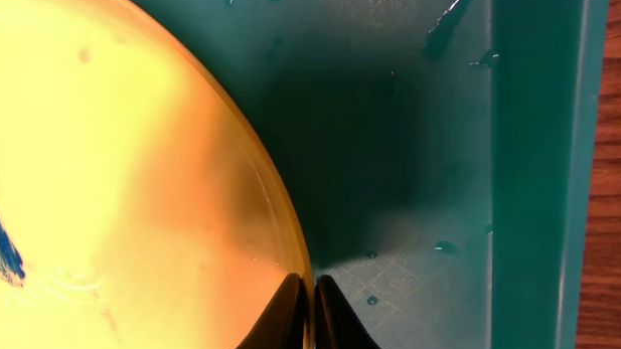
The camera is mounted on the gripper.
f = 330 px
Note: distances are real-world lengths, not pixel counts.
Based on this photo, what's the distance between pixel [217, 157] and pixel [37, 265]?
About 85 millimeters.

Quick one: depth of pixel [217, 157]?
It's roughly 100 millimeters from the lens.

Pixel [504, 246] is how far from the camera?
96 millimeters or so.

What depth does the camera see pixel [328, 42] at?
87 millimeters or so.

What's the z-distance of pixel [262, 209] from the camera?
Pixel [262, 209] sits about 103 millimeters away.

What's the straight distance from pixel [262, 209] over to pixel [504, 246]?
Close to 74 millimeters.

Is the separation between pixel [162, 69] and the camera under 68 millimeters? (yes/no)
no

